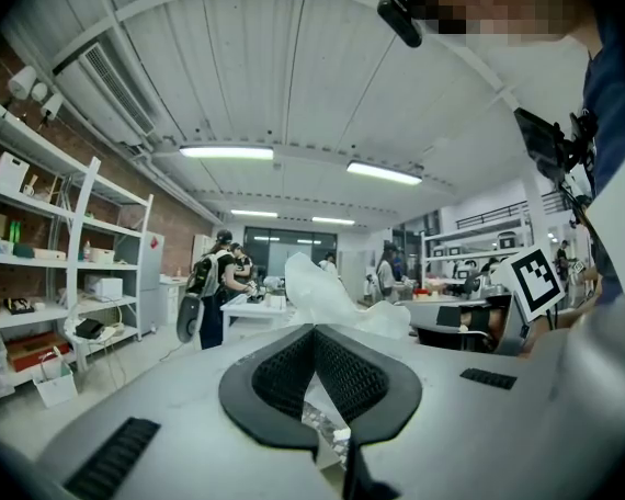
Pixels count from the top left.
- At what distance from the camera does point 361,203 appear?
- About 4136 mm.
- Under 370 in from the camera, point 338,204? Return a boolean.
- True
